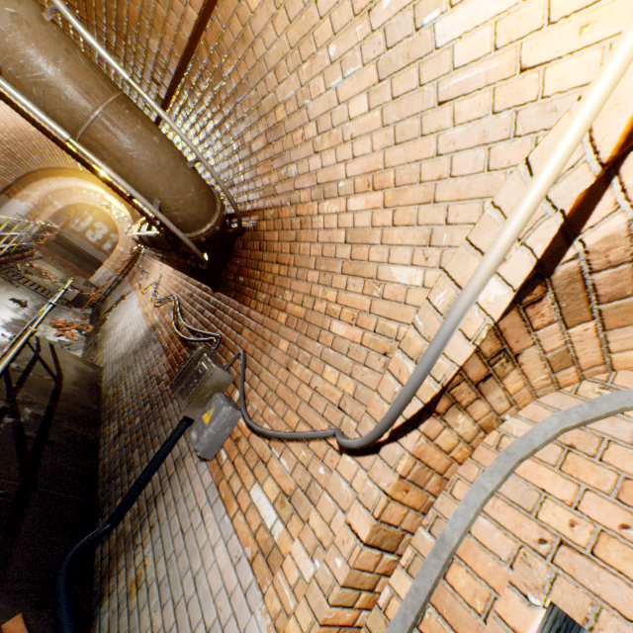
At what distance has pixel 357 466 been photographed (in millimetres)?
1401

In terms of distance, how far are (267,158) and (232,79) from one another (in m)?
0.62

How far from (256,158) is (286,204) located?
591 mm

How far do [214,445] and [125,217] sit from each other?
64.8 feet

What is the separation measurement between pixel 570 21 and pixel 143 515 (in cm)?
363

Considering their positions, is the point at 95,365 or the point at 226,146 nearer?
the point at 226,146

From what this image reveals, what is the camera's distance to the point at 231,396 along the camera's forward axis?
266cm

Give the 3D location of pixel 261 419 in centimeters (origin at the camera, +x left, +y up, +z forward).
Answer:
(39, -73, 222)

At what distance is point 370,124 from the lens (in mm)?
1591

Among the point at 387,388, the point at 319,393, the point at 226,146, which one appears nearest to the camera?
the point at 387,388

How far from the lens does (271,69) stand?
2051 millimetres

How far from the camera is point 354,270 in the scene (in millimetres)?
1868

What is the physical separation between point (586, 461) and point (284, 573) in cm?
130

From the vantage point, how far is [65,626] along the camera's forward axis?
202 cm

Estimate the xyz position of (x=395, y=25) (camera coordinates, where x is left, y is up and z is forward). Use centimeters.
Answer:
(-32, 120, 130)

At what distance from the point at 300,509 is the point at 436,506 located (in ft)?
2.24

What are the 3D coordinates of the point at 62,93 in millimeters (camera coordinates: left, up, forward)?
(1407, 1237, 1756)

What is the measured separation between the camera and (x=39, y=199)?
15.3m

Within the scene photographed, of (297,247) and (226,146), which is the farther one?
(226,146)

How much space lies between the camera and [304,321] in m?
2.26

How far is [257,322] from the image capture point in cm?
286

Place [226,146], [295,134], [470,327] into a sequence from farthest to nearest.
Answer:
1. [226,146]
2. [295,134]
3. [470,327]

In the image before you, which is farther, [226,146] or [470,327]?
[226,146]
